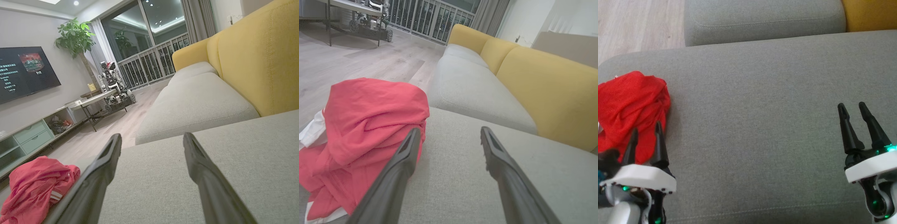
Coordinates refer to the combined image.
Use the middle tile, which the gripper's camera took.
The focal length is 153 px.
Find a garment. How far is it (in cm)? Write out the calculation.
Position in the image: (372, 112)
Endpoints: (300, 183), (419, 87)
Size in pixels = sqrt((419 - 300)^2 + (183 - 87)^2) = 153 px
Physical size ≈ 19.7 cm
Depth = focal length * physical size / size in pixels = 153 * 19.7 / 153 = 19.7 cm
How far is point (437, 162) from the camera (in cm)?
29.9
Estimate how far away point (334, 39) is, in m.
1.872
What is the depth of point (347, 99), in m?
0.206
